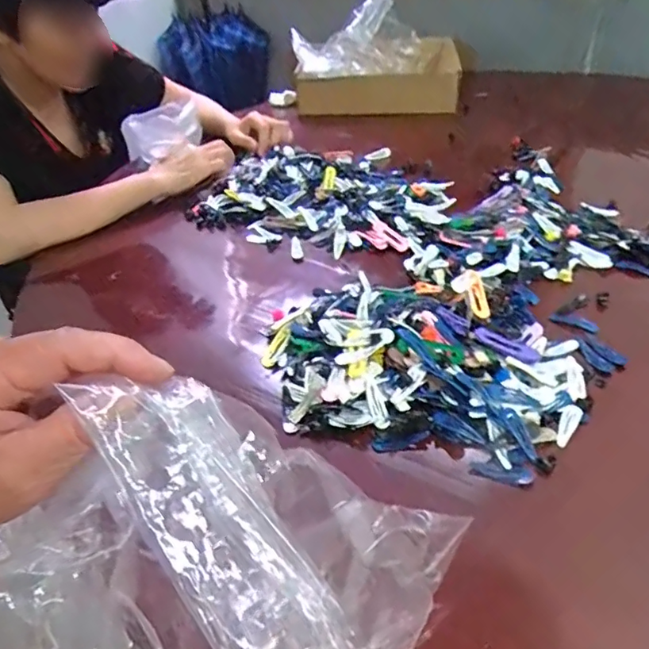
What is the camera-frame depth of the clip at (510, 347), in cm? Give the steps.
Edges: (472, 332), (539, 360)
True size across the line of sight ≈ 6.4 cm
Size in the image = sqrt((539 - 472)^2 + (360 - 332)^2) = 73 px
Focal length ≈ 530 px
Distance from the camera = focal length * true size / size in the image = 530 * 6.4 / 73 = 46.5 cm
